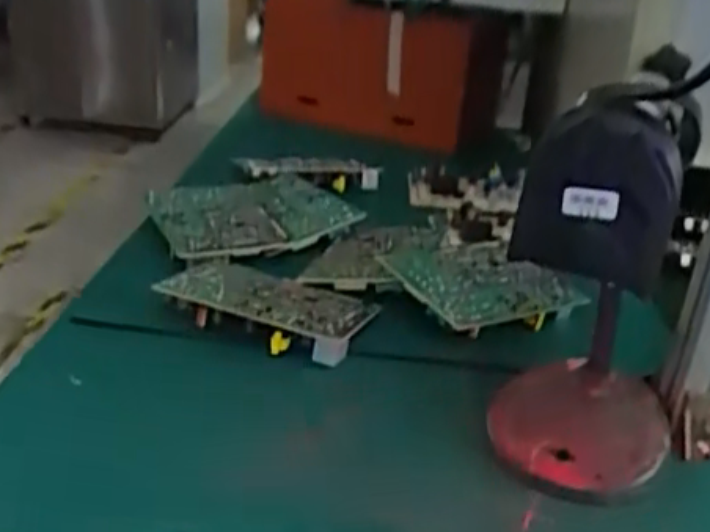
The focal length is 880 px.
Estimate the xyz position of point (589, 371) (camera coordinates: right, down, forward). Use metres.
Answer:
(0.150, 0.067, 0.559)

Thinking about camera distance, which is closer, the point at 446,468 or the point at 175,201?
the point at 446,468

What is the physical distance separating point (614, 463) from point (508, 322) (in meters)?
0.16

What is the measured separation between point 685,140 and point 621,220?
104 mm

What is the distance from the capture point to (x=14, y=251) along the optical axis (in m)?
2.32

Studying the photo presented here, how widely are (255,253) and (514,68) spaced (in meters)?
0.61

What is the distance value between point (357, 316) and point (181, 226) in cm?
17.9

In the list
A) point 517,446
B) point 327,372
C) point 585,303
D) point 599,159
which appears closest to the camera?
point 599,159

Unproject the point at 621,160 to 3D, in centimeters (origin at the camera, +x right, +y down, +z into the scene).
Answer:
(12.5, -4.9, 41.0)

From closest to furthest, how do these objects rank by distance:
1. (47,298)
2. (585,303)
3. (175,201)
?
(585,303) < (175,201) < (47,298)

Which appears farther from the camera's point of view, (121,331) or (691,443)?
(121,331)

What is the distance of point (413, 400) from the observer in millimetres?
587

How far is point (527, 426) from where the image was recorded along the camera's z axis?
0.52 metres

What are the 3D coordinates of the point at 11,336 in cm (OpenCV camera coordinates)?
(-77.5, 16.0, 200.6)

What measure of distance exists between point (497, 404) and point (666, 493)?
114 millimetres

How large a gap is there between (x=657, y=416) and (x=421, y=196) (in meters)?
0.41

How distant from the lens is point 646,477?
491 mm

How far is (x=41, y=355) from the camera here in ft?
1.84

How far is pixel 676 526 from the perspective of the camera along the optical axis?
1.499ft

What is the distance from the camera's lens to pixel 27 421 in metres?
0.53

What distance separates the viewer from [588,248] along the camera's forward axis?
0.41 metres

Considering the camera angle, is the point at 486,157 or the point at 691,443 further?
the point at 486,157

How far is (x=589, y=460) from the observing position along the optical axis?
50.0cm
